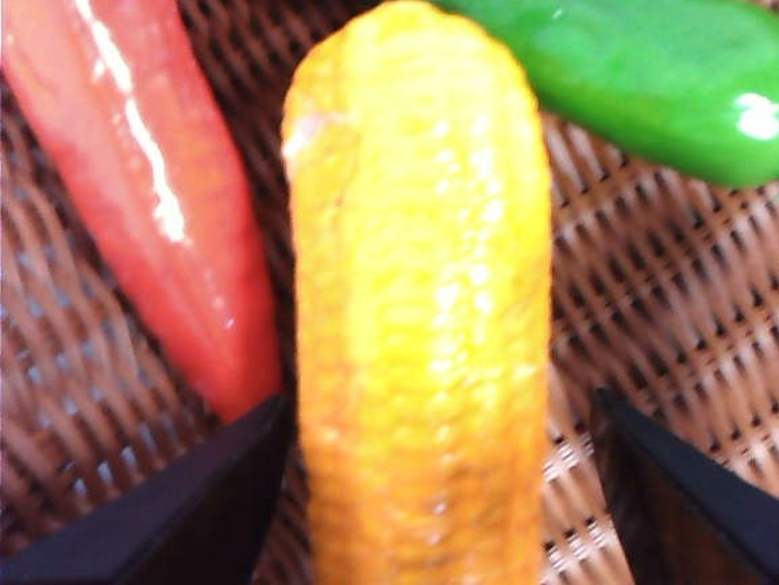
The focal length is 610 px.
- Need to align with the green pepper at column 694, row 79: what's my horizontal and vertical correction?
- Right: 43 mm, up: 63 mm
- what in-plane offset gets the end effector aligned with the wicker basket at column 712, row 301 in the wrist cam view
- Right: 61 mm, up: 12 mm
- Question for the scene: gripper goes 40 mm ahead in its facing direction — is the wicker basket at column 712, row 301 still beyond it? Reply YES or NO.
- NO
